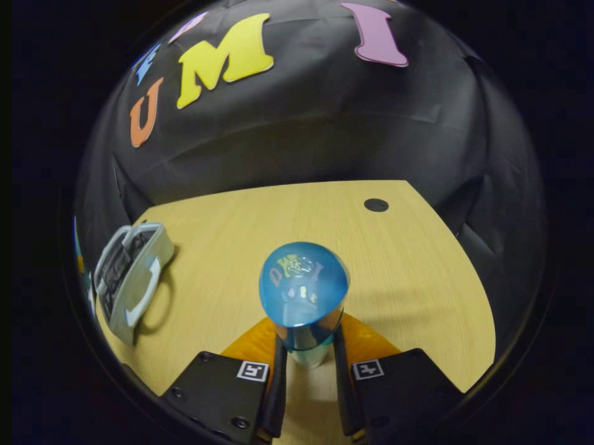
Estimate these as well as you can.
How much extra distance from the camera does point x=357, y=142 have compared with the blue-capped bottle @ x=304, y=296?
a) 0.491 m
b) 0.701 m
a)
What's the depth to point x=253, y=107?
a) 0.346 m
b) 0.753 m
c) 0.510 m
c)
Depth-wise, point x=383, y=177 or point x=356, y=94: which comes first?
a) point x=356, y=94
b) point x=383, y=177
a)
Point x=401, y=160 vs point x=343, y=107: is the first one nearer the camera?
a) No
b) Yes
a)
Depth reading at point x=198, y=152?
a) 0.423 m
b) 0.615 m
b)
